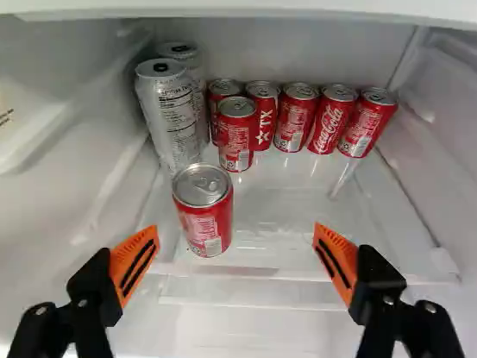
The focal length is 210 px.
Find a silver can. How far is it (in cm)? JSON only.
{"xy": [163, 81], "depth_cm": 21.0}
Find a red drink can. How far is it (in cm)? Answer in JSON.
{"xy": [337, 99], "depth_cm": 29.2}
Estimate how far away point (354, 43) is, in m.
0.277
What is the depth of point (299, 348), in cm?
48.0
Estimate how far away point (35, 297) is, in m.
0.140
